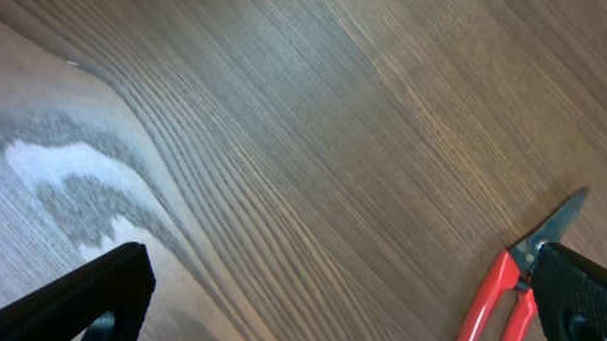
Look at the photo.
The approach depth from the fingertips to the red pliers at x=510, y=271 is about 15.3 cm.
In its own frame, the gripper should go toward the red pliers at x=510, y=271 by 12.5 cm to the right and 16.7 cm down.
